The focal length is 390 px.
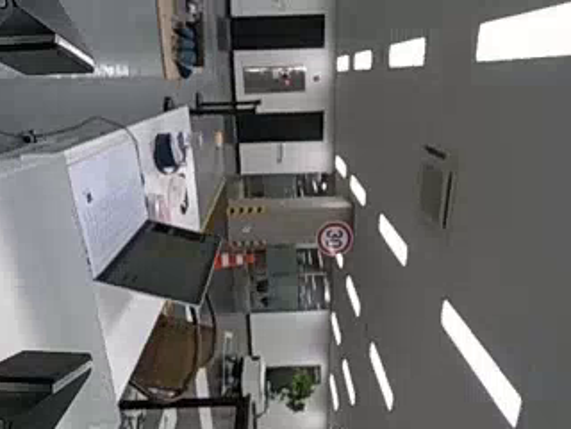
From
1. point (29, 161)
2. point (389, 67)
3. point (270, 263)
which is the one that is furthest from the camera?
point (270, 263)

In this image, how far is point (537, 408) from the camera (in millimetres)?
2455

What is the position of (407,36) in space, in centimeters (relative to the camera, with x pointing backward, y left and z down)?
(-423.1, -133.8, -195.4)

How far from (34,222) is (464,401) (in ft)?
12.513

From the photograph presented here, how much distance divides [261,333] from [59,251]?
8.738 metres

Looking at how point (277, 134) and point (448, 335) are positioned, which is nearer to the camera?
point (448, 335)

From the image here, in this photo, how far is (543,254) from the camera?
7.757ft

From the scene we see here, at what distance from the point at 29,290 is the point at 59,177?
0.403 feet

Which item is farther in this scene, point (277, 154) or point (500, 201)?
point (277, 154)

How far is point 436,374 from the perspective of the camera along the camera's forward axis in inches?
151.05

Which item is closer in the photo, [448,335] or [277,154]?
[448,335]

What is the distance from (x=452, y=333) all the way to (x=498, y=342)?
667 millimetres

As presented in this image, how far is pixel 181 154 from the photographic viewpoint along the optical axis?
1.282 m

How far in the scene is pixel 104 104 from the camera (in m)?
2.555

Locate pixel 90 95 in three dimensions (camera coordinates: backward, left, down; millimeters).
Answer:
(-2368, 1218, -741)

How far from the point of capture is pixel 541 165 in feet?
7.687

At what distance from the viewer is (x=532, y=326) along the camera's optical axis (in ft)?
8.150

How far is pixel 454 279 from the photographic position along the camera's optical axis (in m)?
3.453

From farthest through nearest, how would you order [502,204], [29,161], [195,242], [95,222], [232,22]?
[232,22] → [502,204] → [195,242] → [95,222] → [29,161]

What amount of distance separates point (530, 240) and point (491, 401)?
4.407 feet

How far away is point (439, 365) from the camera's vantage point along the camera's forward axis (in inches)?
148.49

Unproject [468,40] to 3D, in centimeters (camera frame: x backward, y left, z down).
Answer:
(-304.3, -144.1, -137.6)

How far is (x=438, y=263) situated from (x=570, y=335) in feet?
5.076
